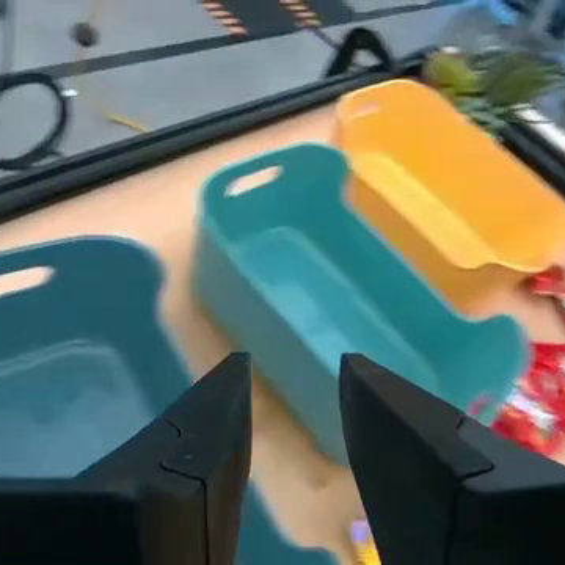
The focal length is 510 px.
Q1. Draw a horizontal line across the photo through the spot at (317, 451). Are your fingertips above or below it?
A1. above

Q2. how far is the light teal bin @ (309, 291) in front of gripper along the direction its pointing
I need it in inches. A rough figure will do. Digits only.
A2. 10

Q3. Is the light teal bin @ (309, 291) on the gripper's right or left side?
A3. right

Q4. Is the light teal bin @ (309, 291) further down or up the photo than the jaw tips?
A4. up

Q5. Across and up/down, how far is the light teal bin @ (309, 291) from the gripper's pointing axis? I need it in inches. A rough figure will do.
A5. 1 to the right, 3 down

